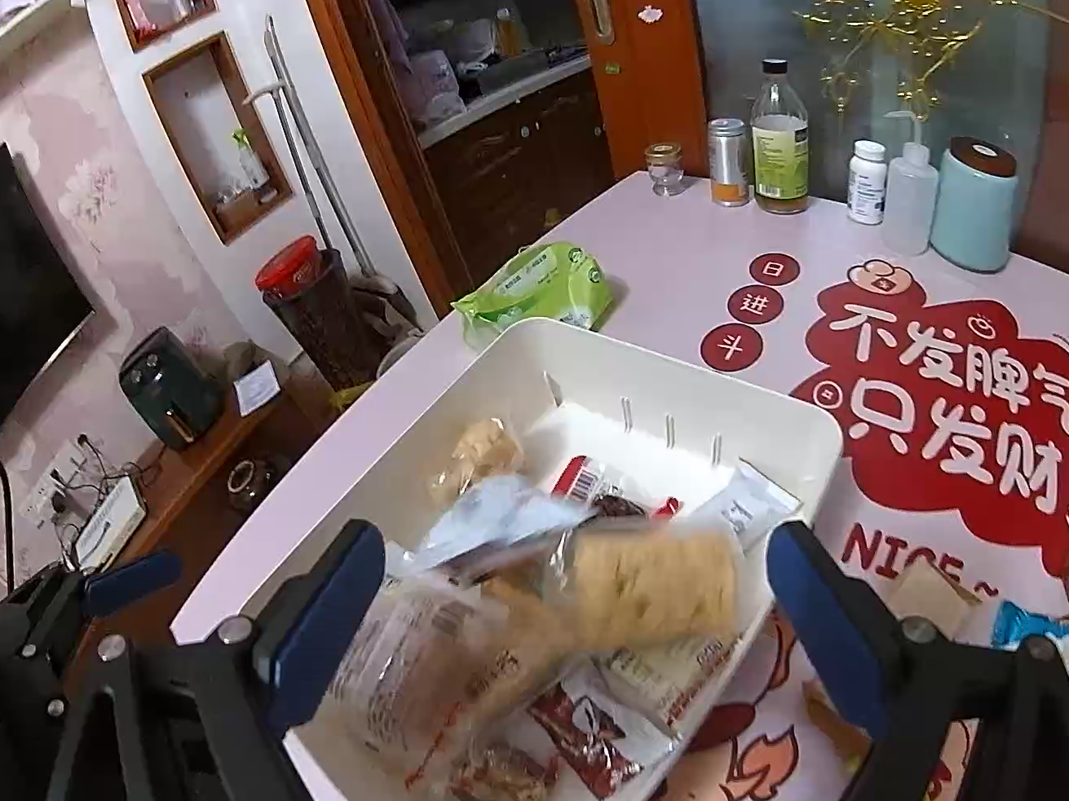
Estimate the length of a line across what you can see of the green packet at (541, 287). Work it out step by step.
Physical size ≈ 14.0 cm
Endpoints: (461, 297), (604, 281)
Size in pixels = √((604 − 461)² + (297 − 281)²) = 144 px
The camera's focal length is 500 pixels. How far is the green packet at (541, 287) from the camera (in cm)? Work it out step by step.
Distance = focal length × physical size / size in pixels = 500 × 14.0 / 144 = 48.6 cm
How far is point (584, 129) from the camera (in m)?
1.703
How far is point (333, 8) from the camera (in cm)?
78.0
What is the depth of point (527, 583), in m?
0.280
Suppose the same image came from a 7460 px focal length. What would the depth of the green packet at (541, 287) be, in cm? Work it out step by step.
Distance = focal length × physical size / size in pixels = 7460 × 14.0 / 144 = 725.3 cm
